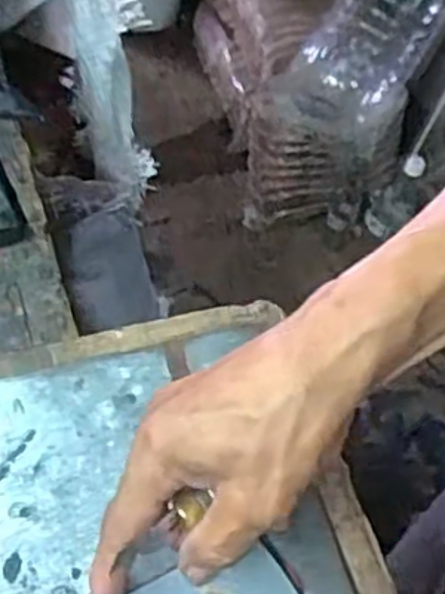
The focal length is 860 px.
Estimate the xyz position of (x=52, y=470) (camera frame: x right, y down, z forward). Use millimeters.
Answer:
(-83, 84, 410)

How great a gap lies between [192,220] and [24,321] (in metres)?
1.234

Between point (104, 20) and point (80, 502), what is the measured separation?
66.3cm

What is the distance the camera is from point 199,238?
169.2 cm

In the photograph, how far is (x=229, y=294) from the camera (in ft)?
5.542

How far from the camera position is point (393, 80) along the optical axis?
166.6 cm

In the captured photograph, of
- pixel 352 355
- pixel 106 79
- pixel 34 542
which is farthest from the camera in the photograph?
pixel 106 79

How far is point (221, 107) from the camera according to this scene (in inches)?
75.60

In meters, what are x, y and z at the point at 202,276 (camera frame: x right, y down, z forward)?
(-0.039, -0.038, 1.640)

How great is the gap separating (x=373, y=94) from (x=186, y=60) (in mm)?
516

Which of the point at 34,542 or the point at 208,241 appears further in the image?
the point at 208,241

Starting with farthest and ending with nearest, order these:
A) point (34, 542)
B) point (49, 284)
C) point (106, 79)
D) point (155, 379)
point (106, 79) > point (49, 284) > point (155, 379) > point (34, 542)

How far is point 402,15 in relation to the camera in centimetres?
160.7

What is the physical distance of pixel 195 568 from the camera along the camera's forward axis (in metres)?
0.365

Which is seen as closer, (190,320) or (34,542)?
(34,542)

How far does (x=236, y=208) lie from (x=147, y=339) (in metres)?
1.333

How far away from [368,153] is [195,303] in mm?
438

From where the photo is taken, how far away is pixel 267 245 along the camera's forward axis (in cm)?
171.5

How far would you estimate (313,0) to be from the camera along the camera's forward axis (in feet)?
5.962

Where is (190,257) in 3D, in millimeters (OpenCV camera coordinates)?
(-63, -76, 1665)

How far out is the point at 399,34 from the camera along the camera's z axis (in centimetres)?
162.0

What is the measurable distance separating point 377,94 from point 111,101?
0.834m

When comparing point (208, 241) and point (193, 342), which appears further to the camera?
point (208, 241)
